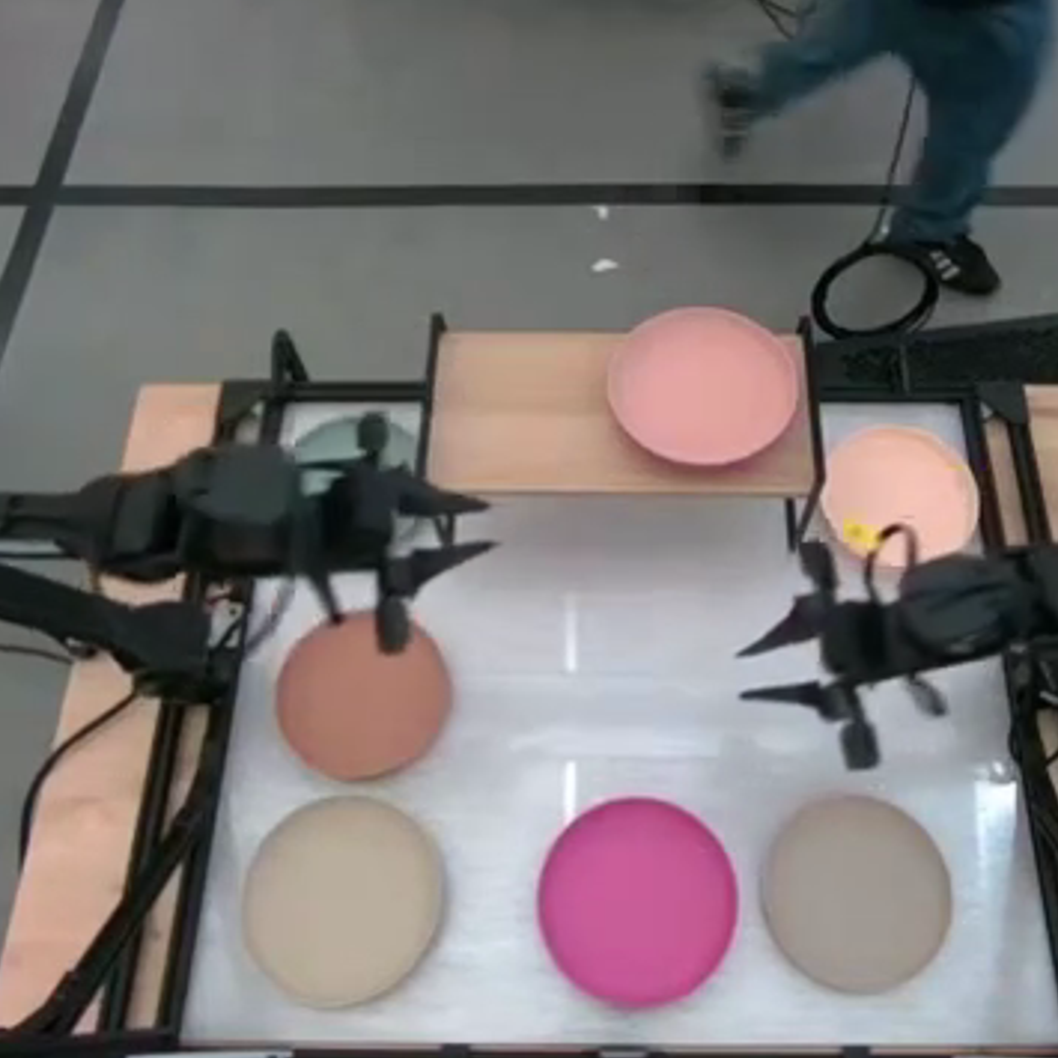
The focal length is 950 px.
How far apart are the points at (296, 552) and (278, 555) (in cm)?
1.2
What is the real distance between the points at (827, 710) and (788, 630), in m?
0.07
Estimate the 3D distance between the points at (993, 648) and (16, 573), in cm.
79.8
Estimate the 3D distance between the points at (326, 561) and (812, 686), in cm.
37.6
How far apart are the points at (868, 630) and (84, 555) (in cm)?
55.2
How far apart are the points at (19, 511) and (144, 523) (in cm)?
9.8
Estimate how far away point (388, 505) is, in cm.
65.8
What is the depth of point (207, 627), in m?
0.94
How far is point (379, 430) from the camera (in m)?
0.72
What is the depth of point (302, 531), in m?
0.68
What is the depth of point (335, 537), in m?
0.67
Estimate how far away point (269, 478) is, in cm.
61.5
